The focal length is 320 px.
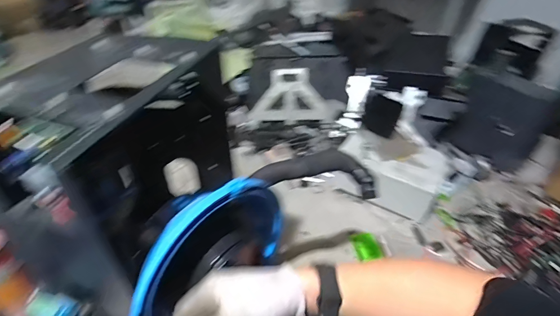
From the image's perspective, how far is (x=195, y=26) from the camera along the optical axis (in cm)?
254.7

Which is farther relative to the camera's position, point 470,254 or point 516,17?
point 516,17

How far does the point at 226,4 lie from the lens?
2.494m

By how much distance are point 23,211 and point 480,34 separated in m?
2.553

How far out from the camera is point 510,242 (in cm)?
127.7

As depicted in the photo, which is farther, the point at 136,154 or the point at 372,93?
the point at 372,93

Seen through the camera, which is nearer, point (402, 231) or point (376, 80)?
point (402, 231)

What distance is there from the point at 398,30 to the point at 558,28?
109.9 centimetres

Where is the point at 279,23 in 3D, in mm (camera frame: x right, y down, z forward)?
(-6, -904, 2181)

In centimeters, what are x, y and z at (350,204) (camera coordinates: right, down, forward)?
(32.4, 21.5, 149.1)

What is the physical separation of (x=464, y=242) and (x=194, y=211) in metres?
1.252

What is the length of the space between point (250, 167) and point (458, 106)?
3.601ft

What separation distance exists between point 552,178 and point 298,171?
55.04 inches

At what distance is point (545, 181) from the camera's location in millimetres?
1482

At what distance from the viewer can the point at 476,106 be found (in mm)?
1553

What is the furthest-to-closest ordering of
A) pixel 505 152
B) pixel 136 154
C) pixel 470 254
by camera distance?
pixel 505 152 > pixel 470 254 > pixel 136 154

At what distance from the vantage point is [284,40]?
171.7cm

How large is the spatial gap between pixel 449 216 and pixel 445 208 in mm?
43

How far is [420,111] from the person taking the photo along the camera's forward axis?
160.4cm

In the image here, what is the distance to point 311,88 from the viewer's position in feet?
5.473

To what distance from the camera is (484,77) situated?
1.458 meters

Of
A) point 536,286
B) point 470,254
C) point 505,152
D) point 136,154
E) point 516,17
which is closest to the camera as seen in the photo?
point 136,154

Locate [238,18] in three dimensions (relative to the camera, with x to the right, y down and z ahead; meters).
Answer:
(-0.323, -1.072, 2.483)
